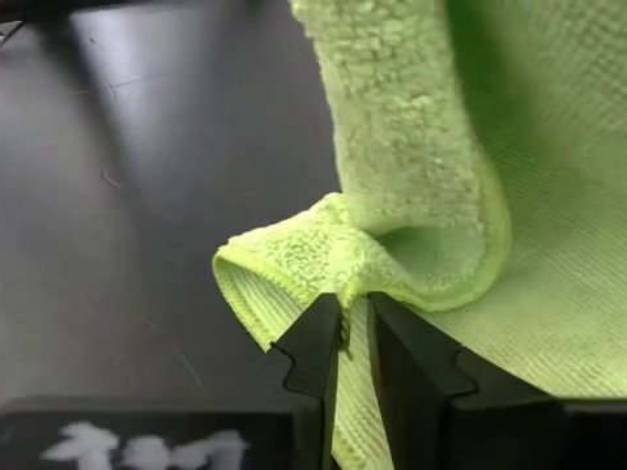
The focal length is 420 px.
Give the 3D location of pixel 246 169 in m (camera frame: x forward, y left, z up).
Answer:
(0.194, 0.031, 0.030)

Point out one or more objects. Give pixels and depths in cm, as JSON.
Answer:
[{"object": "green towel", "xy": [321, 261], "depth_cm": 11.3}]

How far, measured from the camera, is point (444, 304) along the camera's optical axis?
120 mm

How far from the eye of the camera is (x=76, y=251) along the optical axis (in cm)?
17.5

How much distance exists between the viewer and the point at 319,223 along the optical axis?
12.2 centimetres

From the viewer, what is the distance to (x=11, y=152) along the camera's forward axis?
235 millimetres

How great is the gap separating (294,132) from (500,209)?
11.8 cm

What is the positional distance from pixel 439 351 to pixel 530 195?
0.221 ft

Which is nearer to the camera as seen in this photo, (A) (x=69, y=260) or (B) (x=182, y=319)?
(B) (x=182, y=319)

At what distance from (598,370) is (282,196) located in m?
0.122

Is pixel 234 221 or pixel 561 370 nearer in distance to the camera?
pixel 561 370

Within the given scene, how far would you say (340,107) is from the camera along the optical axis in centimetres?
9.6

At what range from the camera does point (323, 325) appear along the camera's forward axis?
8.3 centimetres

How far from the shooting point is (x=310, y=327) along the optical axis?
82mm

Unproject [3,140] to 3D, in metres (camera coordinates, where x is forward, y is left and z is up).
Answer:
(0.245, 0.182, 0.056)

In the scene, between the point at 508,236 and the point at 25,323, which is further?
the point at 25,323

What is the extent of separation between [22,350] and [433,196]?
14.7 centimetres

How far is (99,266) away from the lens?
0.167 metres
